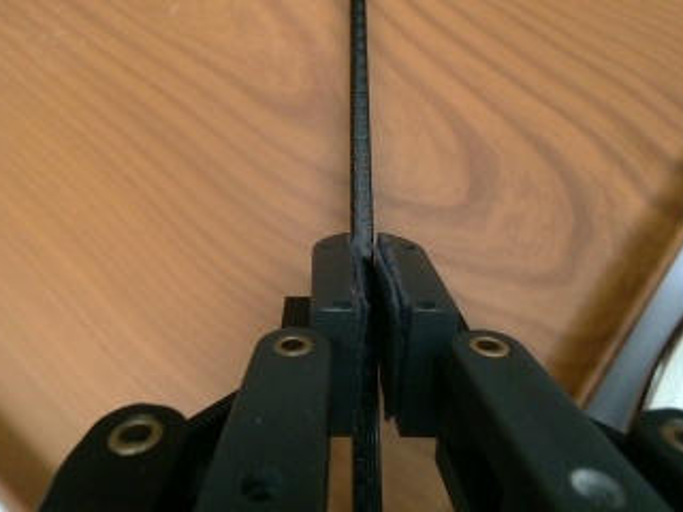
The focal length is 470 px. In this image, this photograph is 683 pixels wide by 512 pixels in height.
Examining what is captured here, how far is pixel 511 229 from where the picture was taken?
0.128 meters

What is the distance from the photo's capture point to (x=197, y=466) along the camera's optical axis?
0.197 ft

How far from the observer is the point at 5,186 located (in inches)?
4.79

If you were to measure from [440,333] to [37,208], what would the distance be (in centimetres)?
11.0

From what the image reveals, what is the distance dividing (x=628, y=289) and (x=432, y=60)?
0.281 ft

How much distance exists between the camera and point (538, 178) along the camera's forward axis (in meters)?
0.133

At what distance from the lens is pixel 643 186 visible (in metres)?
0.135

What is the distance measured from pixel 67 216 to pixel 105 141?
0.079 ft

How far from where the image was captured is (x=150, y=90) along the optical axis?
0.441 ft

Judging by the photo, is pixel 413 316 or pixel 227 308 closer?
pixel 413 316

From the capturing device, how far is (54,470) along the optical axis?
10.1cm

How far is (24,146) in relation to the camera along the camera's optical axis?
12.6 centimetres

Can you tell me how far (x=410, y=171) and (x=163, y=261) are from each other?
0.071 meters

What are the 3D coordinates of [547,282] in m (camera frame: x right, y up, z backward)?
(0.054, -0.007, -0.123)

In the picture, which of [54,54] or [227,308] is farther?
[54,54]

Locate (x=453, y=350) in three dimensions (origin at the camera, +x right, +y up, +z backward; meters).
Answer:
(0.017, -0.014, -0.071)

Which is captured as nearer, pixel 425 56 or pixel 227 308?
pixel 227 308

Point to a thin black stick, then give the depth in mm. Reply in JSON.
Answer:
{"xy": [359, 139], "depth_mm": 126}
